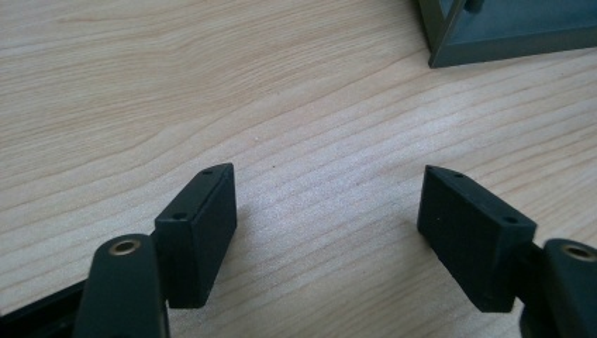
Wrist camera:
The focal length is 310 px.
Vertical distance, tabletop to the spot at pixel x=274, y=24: 0.0 centimeters.
